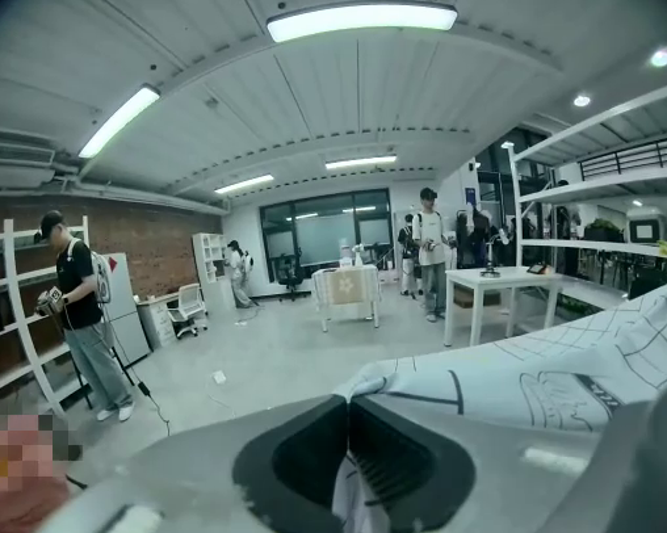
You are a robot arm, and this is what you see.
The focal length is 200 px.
**Camera-to-point at (x=244, y=212) range, in cm?**
490

**Camera-to-point at (x=376, y=309) range, in cm?**
240

**Camera-to-point at (x=263, y=142) range, in cm?**
272

**Camera-to-point at (x=235, y=177) range, in cm?**
374

